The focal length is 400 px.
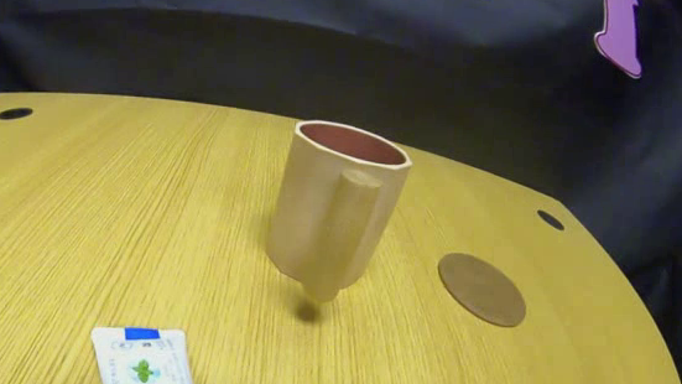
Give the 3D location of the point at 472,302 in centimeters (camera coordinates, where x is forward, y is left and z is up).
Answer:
(28.3, -10.5, -8.5)

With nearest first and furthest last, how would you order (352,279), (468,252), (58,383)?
1. (58,383)
2. (352,279)
3. (468,252)

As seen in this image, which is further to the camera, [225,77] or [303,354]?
[225,77]

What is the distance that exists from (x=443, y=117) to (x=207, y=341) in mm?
574

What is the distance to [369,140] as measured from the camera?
266 mm

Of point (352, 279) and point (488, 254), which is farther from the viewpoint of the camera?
point (488, 254)

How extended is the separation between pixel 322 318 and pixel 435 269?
5.08 inches

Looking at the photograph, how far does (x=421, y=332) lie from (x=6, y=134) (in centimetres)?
47.1

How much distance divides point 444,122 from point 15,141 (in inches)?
24.03

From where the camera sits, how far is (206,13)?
0.517 metres

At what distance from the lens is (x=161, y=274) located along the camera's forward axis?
0.675ft

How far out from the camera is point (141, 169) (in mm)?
323

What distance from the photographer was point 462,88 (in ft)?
2.029

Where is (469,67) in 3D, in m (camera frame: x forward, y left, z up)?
(0.599, -0.225, 0.235)

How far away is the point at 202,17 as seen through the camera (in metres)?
0.520

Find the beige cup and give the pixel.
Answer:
[333, 208]

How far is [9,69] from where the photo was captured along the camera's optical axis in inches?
19.18

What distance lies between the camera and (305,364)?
180 mm

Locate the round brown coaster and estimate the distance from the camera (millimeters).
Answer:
[482, 289], 304 millimeters
